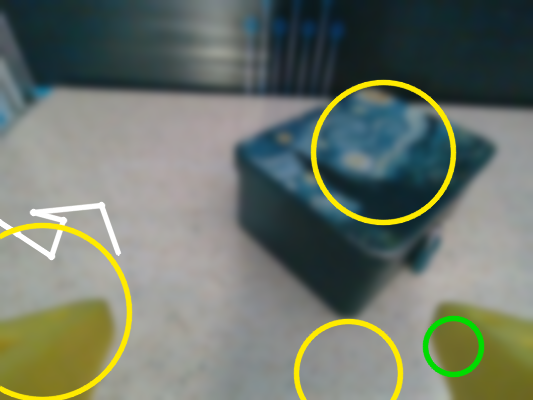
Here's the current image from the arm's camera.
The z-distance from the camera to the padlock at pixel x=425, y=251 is 234 millimetres.
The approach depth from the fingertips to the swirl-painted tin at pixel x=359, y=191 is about 116 millimetres.
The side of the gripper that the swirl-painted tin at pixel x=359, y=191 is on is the right.
